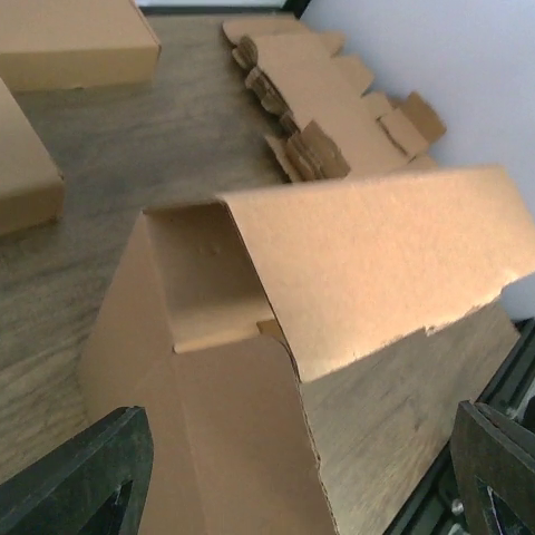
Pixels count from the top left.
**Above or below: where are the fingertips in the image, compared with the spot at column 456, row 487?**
above

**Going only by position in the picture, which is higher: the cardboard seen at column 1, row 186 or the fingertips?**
the cardboard seen at column 1, row 186

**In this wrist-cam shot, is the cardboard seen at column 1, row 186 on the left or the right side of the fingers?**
left

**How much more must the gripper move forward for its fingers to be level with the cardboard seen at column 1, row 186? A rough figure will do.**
about 27 cm

